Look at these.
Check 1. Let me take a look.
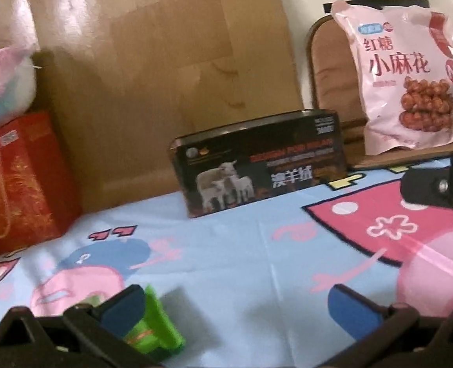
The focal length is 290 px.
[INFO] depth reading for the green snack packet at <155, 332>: 146 millimeters
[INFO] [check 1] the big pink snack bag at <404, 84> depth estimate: 330 millimeters
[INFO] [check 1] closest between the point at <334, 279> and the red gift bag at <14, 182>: The point at <334, 279>
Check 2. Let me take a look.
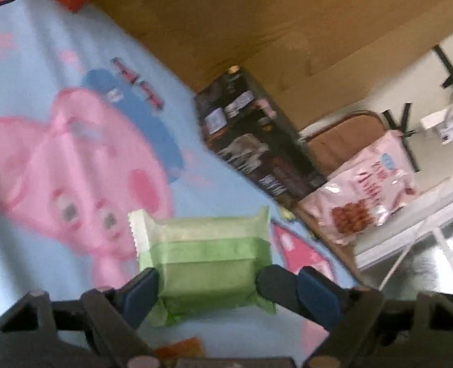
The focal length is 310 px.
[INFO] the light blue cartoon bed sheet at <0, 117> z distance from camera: 141 millimeters
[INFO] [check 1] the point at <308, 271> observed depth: 189 millimeters
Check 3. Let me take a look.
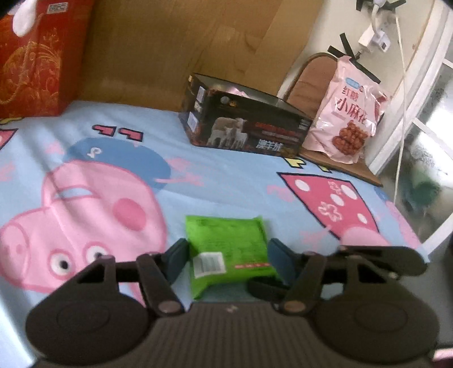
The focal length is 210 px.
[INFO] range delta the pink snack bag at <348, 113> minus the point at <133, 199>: 201 millimeters
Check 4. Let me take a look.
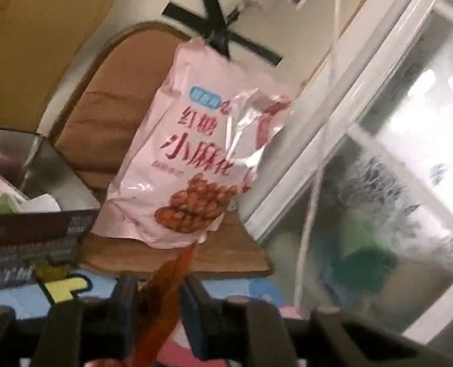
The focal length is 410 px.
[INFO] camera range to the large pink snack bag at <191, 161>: 415 millimeters
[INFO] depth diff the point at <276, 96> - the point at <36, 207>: 162 millimeters
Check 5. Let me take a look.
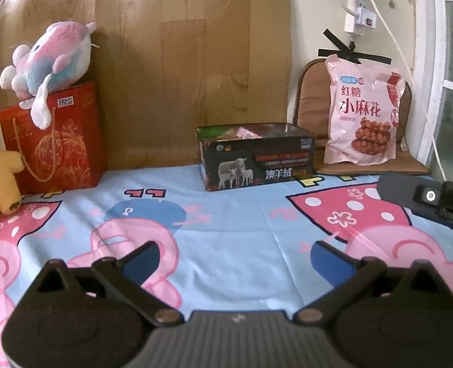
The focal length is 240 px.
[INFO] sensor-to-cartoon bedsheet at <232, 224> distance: 312 millimeters
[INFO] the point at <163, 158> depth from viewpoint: 513 millimeters
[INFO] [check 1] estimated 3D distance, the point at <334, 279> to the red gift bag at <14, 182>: 436 millimeters
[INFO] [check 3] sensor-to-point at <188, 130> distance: 292 millimeters
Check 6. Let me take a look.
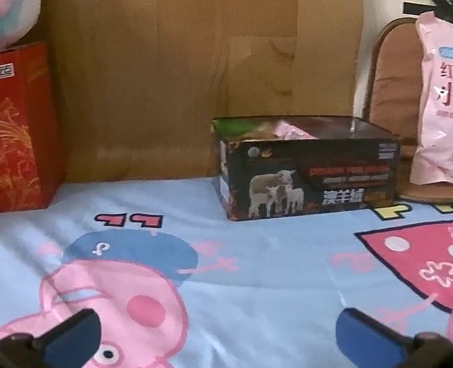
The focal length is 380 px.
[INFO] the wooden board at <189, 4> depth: 430 millimeters
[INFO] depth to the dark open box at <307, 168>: 373 millimeters
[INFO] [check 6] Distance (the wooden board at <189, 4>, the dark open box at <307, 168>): 251 millimeters
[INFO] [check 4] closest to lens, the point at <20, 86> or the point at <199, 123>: The point at <20, 86>
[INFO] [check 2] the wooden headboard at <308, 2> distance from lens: 378 millimeters
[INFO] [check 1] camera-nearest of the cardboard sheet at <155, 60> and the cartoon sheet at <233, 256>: The cartoon sheet
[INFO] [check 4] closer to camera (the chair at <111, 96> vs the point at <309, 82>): The chair at <111, 96>
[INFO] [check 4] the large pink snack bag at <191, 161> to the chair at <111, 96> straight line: 109 millimeters
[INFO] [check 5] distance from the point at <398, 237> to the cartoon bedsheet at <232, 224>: 230 millimeters
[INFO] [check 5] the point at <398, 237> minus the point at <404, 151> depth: -287 millimeters
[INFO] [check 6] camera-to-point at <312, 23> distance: 445 millimeters
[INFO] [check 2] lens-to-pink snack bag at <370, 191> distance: 524 millimeters
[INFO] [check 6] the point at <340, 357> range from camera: 215 millimeters
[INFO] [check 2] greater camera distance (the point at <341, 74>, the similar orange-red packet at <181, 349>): The point at <341, 74>
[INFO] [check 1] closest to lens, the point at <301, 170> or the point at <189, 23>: The point at <301, 170>
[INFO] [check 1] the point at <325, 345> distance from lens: 128 millimeters
